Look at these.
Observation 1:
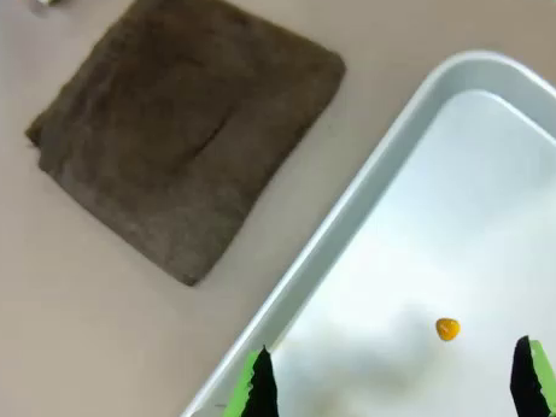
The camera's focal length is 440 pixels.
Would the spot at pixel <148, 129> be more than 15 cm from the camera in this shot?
Yes.
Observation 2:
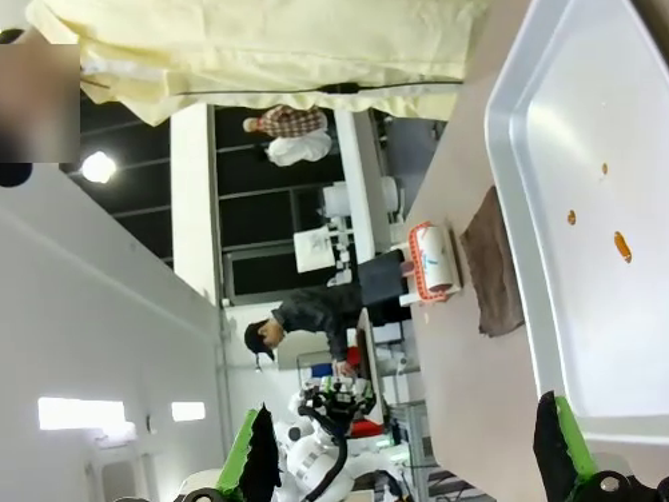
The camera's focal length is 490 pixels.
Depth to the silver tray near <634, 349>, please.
32.2 cm.
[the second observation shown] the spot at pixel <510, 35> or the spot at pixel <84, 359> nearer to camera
The spot at pixel <510, 35>.
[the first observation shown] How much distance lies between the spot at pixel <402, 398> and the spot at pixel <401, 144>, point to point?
14.4 cm.
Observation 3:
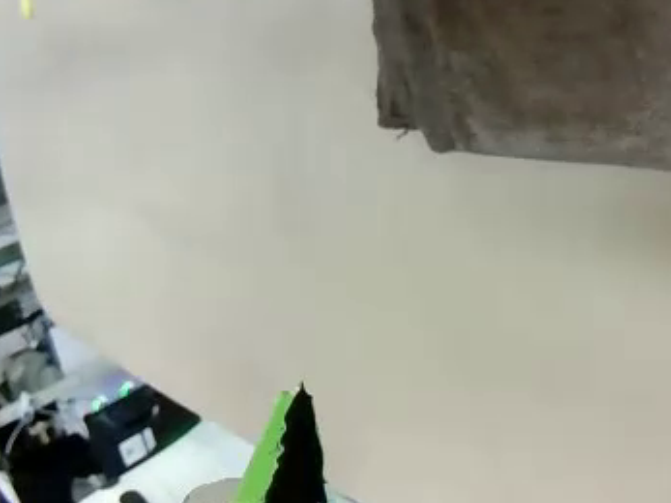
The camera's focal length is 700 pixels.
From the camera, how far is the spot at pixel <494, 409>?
33.3 cm.
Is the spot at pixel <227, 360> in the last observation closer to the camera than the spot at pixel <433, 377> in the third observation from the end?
No.
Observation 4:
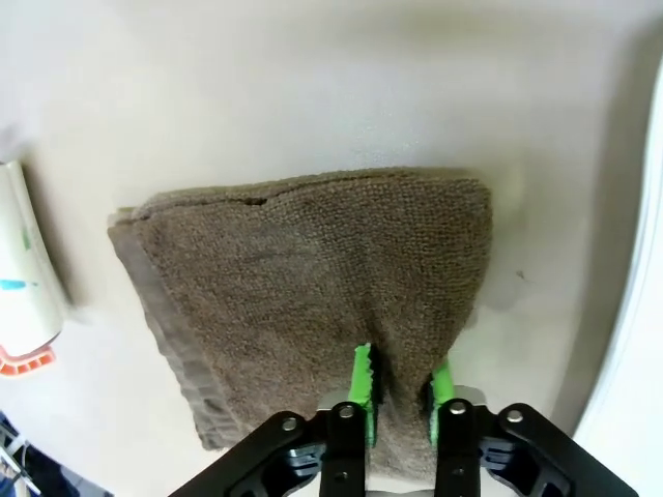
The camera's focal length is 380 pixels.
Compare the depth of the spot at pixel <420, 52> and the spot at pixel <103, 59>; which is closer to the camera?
The spot at pixel <420, 52>.
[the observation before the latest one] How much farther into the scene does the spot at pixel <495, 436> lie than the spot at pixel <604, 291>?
7.3 cm.
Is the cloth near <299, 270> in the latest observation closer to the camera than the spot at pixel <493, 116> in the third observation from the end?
Yes.
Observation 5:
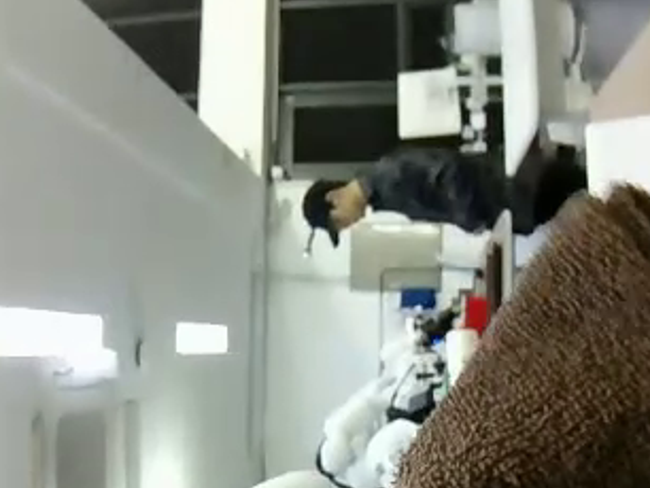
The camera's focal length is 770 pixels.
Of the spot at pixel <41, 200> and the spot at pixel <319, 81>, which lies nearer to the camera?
The spot at pixel <41, 200>.
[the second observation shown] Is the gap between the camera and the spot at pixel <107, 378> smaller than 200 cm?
No.
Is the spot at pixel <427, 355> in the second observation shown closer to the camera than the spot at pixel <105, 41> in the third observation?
No.
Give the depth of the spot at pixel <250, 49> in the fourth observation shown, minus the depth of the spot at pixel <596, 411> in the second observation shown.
-27.0 cm.
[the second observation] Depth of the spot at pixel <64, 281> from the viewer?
273.8 cm.
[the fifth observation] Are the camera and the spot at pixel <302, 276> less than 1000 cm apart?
Yes.
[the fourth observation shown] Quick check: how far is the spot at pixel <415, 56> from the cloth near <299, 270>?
8.4 cm.
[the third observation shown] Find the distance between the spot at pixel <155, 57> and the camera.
42.4 cm.
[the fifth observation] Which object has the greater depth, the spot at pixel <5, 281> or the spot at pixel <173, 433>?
The spot at pixel <173, 433>.
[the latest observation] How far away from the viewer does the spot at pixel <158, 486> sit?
408.6 cm.
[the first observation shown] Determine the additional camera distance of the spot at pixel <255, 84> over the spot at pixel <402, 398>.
3.9 cm.
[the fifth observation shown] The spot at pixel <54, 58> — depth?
316.8 cm.
